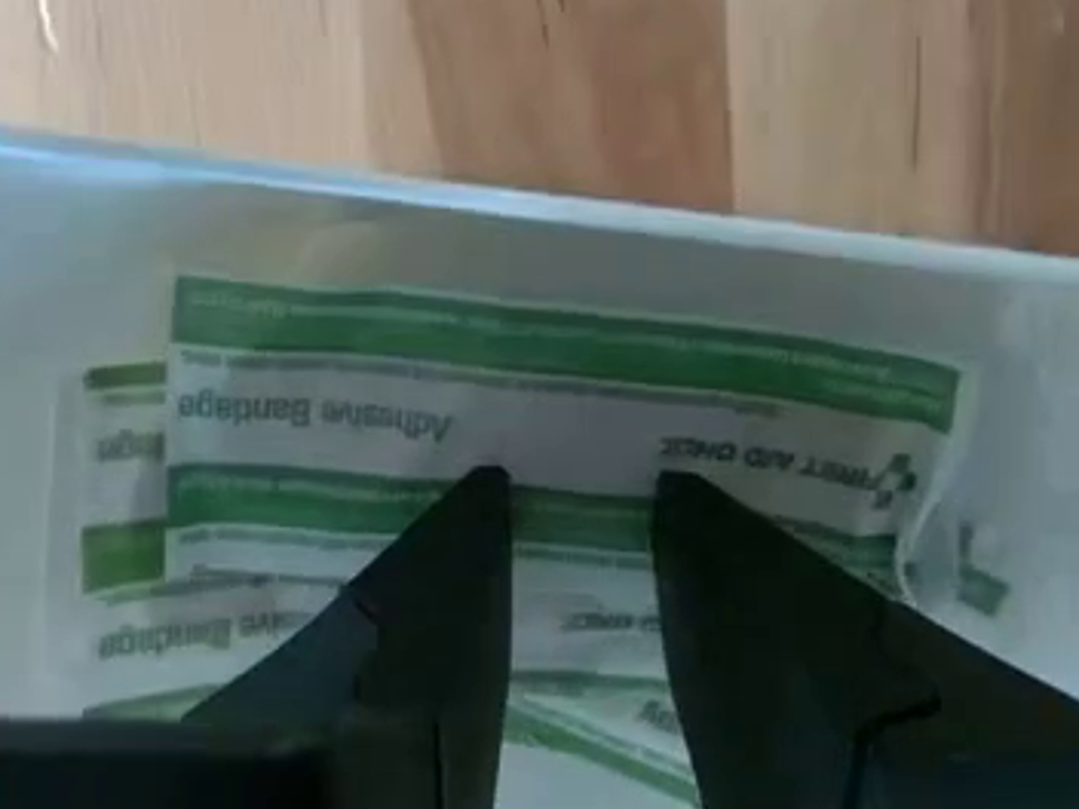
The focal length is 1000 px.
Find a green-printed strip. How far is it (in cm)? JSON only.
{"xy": [231, 314], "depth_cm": 11.5}
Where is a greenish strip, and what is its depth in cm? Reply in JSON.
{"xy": [121, 546], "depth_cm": 12.6}
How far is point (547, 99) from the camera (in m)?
0.118
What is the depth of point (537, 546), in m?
0.117
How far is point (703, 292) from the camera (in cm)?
10.8
